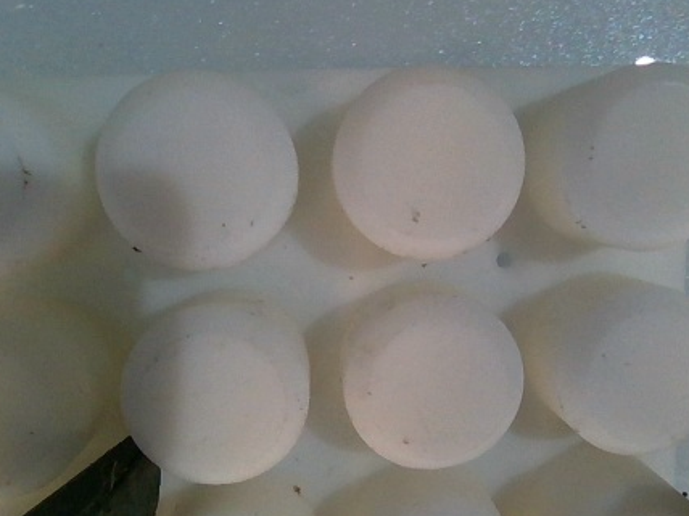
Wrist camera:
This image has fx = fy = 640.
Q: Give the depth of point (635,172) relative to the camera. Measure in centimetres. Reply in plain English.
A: In this image, the depth of point (635,172) is roughly 8.7 centimetres.
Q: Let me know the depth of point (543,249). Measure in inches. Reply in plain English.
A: The range from the camera to point (543,249) is 4.2 inches.
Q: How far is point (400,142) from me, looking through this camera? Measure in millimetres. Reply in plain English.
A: From the lens, point (400,142) is about 85 millimetres away.
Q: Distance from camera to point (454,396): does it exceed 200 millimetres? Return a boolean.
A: false
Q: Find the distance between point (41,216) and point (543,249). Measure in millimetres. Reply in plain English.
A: Straight-line distance, point (41,216) to point (543,249): 76 millimetres.
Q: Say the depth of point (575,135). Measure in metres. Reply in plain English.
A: Point (575,135) has a depth from the camera of 0.089 metres.
